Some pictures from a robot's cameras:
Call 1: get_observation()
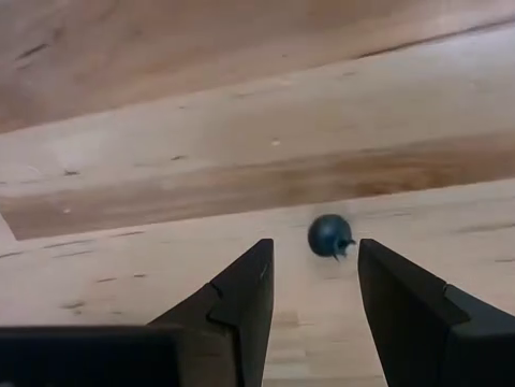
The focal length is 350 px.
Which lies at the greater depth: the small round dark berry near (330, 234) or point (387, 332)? the small round dark berry near (330, 234)
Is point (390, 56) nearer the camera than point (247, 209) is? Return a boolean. true
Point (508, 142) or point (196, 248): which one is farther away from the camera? point (196, 248)
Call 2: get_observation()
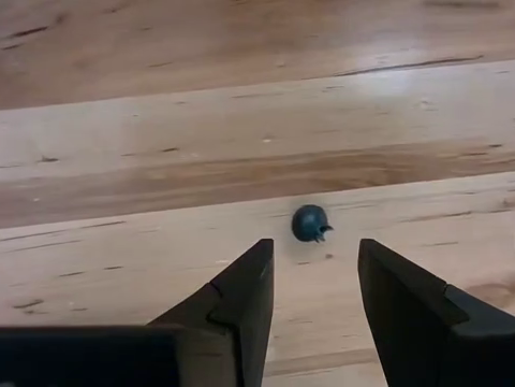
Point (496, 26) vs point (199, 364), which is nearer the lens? point (199, 364)
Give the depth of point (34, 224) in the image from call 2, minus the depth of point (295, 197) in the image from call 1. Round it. 2 centimetres
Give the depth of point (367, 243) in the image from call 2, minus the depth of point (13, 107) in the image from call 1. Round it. -3 centimetres
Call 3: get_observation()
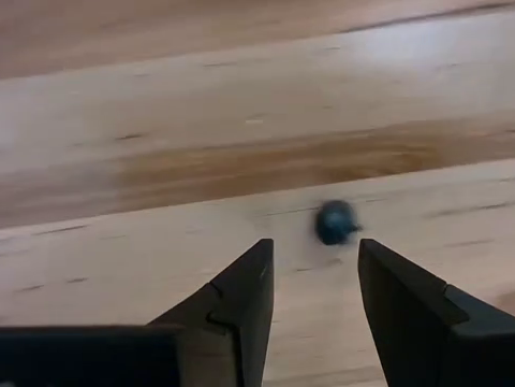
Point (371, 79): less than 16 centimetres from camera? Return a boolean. true
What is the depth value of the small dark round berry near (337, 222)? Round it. roughly 12 centimetres
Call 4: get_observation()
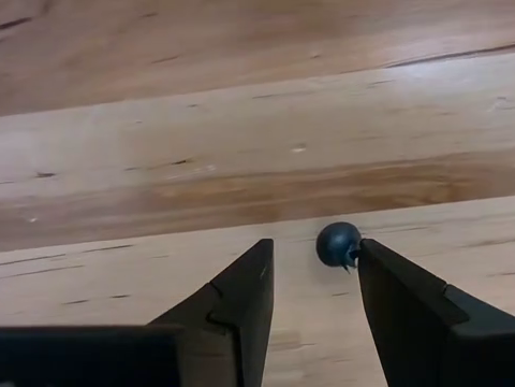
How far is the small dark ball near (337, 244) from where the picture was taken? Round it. roughly 11 centimetres
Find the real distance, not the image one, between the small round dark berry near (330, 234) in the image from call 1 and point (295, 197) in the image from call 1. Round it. roughly 2 centimetres
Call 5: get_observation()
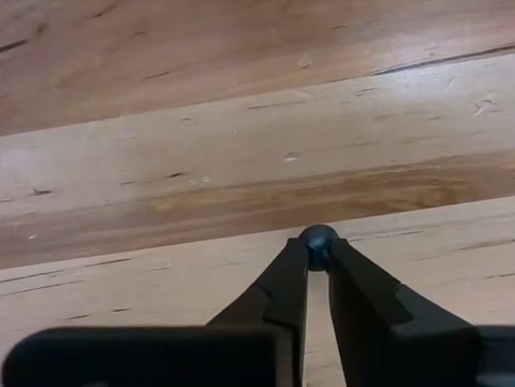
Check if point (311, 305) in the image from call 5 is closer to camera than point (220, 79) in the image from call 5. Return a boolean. false
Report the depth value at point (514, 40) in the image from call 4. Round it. roughly 9 centimetres
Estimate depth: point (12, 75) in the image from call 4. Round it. roughly 10 centimetres
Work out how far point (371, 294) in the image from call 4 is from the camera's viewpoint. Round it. roughly 9 centimetres
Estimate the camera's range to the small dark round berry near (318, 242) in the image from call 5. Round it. roughly 11 centimetres
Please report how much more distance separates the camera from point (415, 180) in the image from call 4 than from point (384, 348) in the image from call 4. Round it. roughly 2 centimetres
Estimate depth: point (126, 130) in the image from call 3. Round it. roughly 11 centimetres
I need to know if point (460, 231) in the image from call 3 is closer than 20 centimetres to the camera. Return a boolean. true
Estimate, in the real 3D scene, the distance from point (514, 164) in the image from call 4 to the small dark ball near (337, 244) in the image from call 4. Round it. roughly 6 centimetres
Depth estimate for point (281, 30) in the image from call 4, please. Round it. roughly 9 centimetres
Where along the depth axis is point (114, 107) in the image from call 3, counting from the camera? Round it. roughly 10 centimetres
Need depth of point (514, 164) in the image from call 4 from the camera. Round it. roughly 10 centimetres
